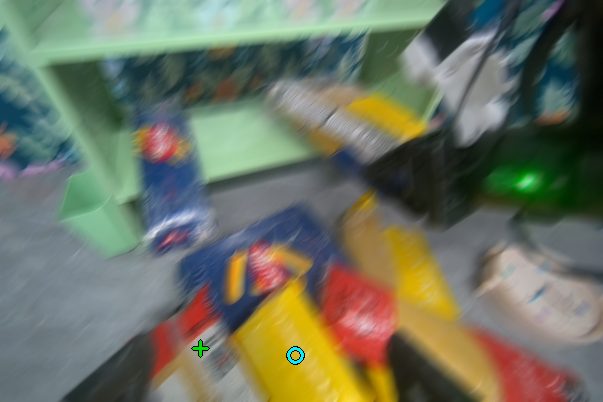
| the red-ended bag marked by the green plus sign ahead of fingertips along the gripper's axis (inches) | 3.2 |
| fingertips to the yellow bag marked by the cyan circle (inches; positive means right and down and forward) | (+1.0, +5.2, +3.3) |
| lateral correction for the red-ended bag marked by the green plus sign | left |
